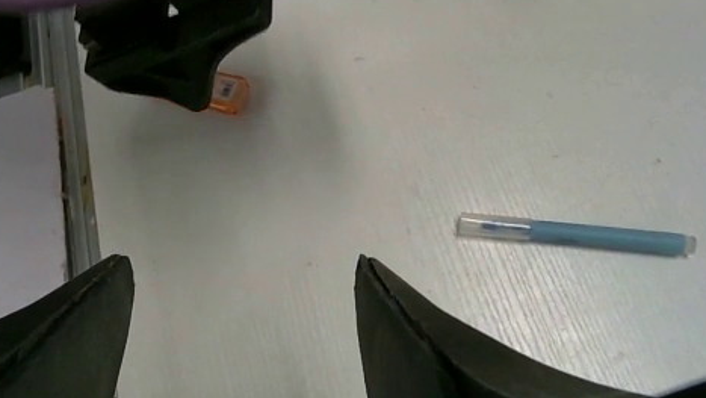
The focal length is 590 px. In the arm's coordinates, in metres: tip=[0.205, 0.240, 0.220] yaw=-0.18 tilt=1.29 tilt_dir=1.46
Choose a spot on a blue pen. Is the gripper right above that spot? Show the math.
Blue pen: pixel (470, 226)
Going straight down, the gripper lands at: (337, 372)
Offset right in the image ≈ 0.081 m
Offset up in the image ≈ 0.079 m
Image right, in the arm's axes = (cos(yaw), sin(yaw)) = (cos(-0.18), sin(-0.18)) = (0.984, -0.179)
Image up, in the arm's axes = (-sin(yaw), cos(yaw)) = (0.179, 0.984)
Move = offset right * image right + offset up * image up = 0.081 * (0.984, -0.179) + 0.079 * (0.179, 0.984) = (0.094, 0.063) m
Goal = tip + move = (0.205, 0.240) + (0.094, 0.063) = (0.299, 0.303) m
Distance to move = sqrt(0.094^2 + 0.063^2) = 0.113 m
Lined up (within 0.02 m)? 0.113 >= 0.02, so no
